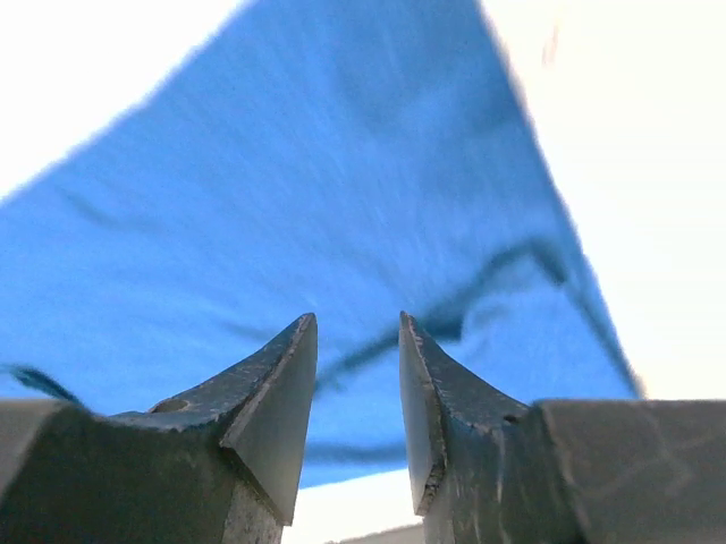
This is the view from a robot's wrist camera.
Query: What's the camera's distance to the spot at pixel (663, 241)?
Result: Close to 20.1 cm.
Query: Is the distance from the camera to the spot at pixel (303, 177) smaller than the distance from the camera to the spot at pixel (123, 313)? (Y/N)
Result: Y
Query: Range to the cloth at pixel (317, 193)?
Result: It's about 20.8 cm away.
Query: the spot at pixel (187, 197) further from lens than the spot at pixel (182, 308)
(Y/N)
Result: N
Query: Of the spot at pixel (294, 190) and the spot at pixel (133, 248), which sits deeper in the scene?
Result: Looks like the spot at pixel (133, 248).
